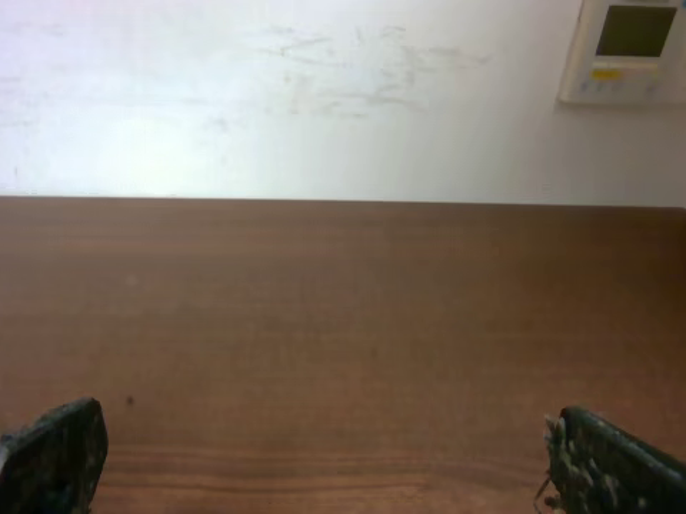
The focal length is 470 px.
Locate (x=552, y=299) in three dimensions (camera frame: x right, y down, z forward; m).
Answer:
(0.198, 0.040, 0.443)

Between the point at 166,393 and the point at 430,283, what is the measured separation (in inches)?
10.16

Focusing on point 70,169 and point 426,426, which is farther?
point 70,169

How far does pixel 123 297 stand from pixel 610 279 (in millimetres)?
476

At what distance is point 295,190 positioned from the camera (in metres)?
0.62

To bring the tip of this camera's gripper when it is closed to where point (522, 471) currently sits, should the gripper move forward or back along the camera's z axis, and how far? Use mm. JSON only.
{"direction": "forward", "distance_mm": 184}

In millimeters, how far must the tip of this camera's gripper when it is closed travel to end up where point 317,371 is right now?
253

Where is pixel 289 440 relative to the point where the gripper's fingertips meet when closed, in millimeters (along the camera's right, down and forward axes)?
(-31, 80, 194)

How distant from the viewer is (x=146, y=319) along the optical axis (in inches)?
15.16

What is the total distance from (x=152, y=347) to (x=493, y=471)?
0.26m

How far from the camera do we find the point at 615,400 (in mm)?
333

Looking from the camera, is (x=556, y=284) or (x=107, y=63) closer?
(x=556, y=284)

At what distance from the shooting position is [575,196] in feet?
2.13

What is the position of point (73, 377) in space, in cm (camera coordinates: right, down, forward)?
(-19.1, 8.6, 32.3)

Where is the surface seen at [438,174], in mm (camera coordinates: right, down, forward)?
(126, -109, 619)

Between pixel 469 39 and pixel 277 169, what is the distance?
0.28m

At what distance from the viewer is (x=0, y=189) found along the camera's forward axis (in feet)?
1.92

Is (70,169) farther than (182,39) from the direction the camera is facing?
Yes

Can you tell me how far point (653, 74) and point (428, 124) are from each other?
277 mm

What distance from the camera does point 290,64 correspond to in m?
0.54

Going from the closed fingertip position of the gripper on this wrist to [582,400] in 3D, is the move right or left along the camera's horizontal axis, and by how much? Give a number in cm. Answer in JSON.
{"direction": "right", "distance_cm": 17.2}

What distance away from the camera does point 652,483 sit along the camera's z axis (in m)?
0.07

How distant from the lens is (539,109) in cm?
58.3

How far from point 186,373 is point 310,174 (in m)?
0.34

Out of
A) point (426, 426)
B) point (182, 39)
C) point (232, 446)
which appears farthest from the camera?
point (182, 39)

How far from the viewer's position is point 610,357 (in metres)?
0.37

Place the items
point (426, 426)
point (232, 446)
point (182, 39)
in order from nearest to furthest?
point (232, 446), point (426, 426), point (182, 39)
